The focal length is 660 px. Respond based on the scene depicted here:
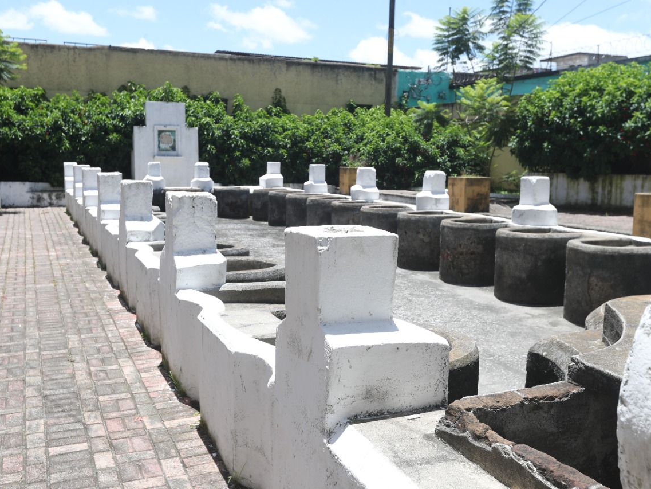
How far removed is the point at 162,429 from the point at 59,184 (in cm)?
1901

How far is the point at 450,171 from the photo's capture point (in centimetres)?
2253

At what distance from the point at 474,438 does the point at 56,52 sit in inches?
1042

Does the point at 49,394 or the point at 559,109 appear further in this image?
the point at 559,109

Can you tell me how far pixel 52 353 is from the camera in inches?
232

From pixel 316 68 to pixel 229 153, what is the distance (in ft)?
27.7

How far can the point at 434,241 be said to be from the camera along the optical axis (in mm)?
10158

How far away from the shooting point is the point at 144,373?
5.45 m

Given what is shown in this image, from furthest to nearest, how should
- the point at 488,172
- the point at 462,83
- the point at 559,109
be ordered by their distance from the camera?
1. the point at 462,83
2. the point at 488,172
3. the point at 559,109

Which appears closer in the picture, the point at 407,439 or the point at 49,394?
the point at 407,439

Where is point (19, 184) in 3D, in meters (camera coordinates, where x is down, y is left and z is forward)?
(-1.85, 9.52, 20.68)

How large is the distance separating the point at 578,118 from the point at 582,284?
43.1 feet

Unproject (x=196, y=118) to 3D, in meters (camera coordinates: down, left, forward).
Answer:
(-4.46, 4.56, 23.47)

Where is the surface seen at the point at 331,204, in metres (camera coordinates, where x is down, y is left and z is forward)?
(-0.77, -0.12, 12.69)

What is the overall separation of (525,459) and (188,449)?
2.58 meters

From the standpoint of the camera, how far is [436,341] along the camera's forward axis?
266 cm

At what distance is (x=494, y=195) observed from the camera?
2101 cm

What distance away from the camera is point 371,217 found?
37.5 ft

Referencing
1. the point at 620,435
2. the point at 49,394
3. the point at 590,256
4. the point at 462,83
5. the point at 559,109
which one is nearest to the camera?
the point at 620,435

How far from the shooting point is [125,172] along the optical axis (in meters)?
22.9

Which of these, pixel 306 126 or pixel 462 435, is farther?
pixel 306 126

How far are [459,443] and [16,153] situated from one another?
21.8m

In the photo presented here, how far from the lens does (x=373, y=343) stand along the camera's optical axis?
2529 mm
